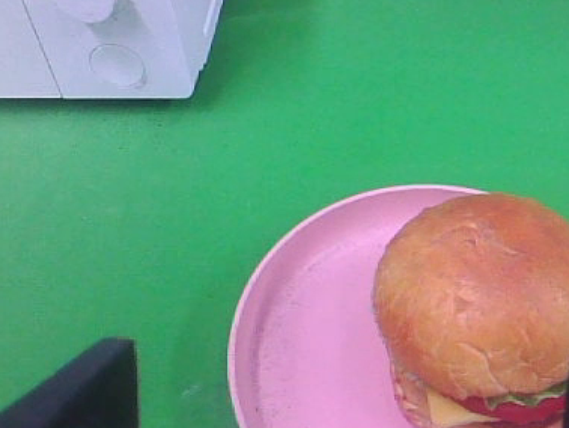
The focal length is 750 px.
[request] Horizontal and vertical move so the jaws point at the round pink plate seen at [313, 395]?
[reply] Left by 0.018 m; down by 0.158 m.
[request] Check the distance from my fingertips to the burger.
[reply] About 0.195 m.
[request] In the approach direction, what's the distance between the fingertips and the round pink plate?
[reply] About 0.222 m.
